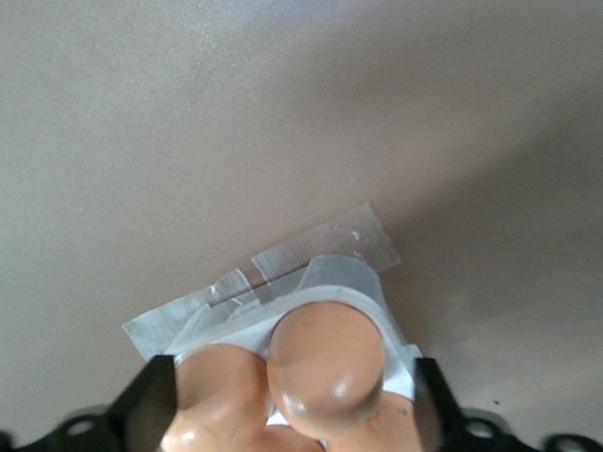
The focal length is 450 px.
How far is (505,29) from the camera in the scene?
15.0 centimetres

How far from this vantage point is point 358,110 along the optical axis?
6.56 inches

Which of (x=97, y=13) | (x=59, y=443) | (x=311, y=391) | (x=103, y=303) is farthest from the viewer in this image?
(x=103, y=303)

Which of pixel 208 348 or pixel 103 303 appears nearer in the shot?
pixel 208 348

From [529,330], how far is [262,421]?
120 mm

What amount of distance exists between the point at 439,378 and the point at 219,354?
77 millimetres

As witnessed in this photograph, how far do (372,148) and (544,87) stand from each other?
66mm

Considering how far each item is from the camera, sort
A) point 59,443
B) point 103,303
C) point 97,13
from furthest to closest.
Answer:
point 103,303
point 97,13
point 59,443

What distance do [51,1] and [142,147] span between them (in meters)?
0.060

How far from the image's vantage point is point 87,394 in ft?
0.763

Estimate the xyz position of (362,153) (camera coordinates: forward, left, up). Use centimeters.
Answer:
(17.2, -2.4, 2.8)

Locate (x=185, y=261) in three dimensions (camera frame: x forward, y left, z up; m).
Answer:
(0.198, 0.050, -0.015)

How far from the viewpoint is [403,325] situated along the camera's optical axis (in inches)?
7.80

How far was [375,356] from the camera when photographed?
0.148m

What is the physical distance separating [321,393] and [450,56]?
0.124m

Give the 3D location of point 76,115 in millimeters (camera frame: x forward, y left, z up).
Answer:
(180, 89, 44)

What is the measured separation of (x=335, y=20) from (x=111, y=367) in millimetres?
189

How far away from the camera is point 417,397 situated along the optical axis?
0.462 feet

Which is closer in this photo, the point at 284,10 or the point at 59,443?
the point at 59,443

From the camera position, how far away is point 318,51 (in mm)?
161

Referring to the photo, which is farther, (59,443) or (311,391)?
(311,391)

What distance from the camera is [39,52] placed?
173 mm

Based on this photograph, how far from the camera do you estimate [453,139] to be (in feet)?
0.546
